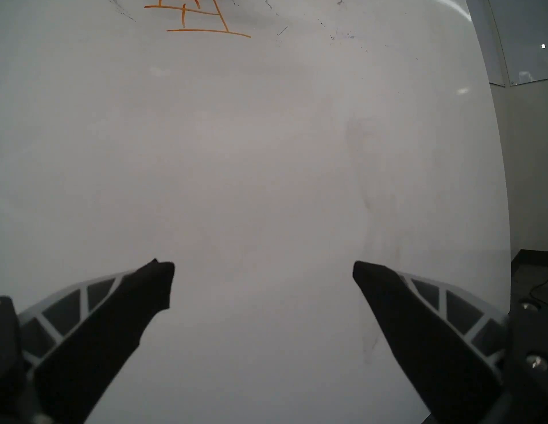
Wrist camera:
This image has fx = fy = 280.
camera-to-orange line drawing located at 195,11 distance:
0.26 metres
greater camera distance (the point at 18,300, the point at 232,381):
the point at 232,381
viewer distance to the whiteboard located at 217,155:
0.28 metres
